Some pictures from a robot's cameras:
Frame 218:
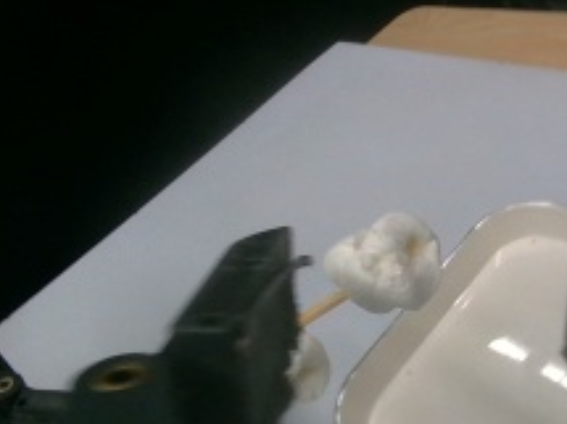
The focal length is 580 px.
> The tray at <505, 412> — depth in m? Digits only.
0.220
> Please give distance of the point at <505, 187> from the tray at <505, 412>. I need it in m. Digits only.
0.138
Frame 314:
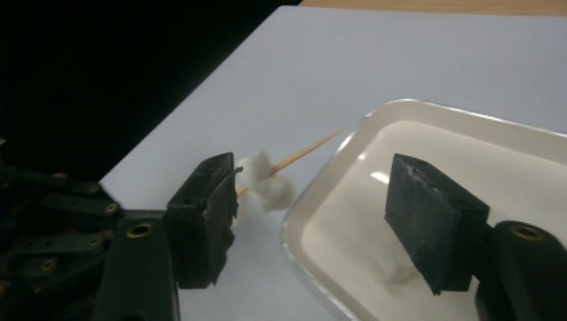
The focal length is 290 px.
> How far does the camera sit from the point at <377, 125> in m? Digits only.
0.238
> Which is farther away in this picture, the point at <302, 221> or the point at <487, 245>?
point at <302, 221>
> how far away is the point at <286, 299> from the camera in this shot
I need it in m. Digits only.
0.199
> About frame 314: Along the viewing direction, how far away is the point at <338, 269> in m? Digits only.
0.193
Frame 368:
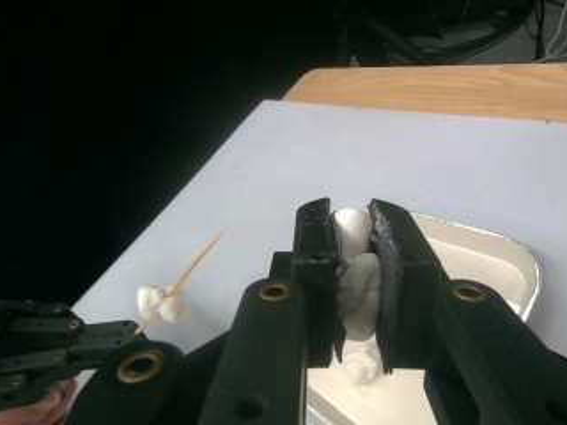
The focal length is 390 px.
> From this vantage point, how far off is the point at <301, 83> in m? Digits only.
0.604
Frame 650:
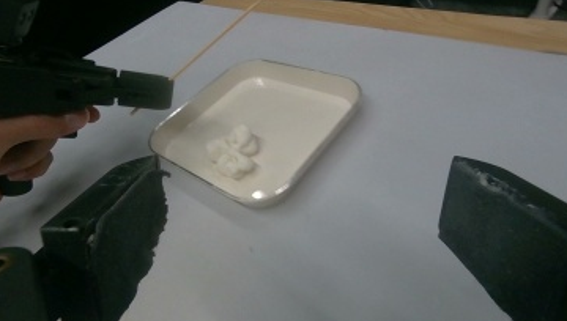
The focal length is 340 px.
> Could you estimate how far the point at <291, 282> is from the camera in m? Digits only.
0.203
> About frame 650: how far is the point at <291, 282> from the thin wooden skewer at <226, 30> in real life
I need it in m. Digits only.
0.357
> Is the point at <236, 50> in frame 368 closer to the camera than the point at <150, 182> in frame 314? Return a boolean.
false
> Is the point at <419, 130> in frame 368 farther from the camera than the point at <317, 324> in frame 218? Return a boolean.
true
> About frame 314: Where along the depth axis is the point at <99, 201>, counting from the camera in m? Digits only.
0.173
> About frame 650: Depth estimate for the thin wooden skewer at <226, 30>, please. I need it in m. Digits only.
0.449
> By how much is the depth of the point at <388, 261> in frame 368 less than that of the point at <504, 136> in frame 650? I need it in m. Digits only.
0.160
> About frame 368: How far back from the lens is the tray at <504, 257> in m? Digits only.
0.234
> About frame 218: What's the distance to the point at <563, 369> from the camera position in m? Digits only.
0.219
